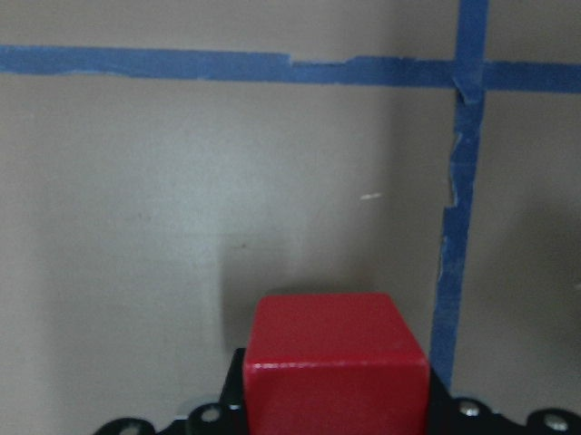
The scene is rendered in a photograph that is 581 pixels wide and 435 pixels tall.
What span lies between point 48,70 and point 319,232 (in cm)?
11.9

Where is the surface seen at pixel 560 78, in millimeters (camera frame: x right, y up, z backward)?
(96, 51, -155)

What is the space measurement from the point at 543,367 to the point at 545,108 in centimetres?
10.8

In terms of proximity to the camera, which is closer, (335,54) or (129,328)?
(335,54)

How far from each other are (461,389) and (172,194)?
5.84 inches

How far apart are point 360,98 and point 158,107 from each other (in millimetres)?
76

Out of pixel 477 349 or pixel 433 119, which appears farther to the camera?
pixel 477 349

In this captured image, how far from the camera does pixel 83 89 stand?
0.160 meters

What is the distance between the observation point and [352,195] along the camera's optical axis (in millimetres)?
166

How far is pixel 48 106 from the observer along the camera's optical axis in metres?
0.161

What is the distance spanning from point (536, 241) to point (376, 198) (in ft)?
0.217

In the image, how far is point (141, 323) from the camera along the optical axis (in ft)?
0.591

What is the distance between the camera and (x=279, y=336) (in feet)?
0.433

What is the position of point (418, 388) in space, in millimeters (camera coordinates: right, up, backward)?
(34, -49, -120)

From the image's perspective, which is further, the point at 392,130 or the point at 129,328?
the point at 129,328

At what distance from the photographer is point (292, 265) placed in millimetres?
173

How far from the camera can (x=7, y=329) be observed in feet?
0.596

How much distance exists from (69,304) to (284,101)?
4.84 inches

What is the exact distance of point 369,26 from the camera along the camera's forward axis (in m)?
0.152

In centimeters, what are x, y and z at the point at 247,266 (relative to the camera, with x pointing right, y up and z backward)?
(-2.1, -2.1, -17.4)

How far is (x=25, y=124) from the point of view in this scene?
0.162 metres
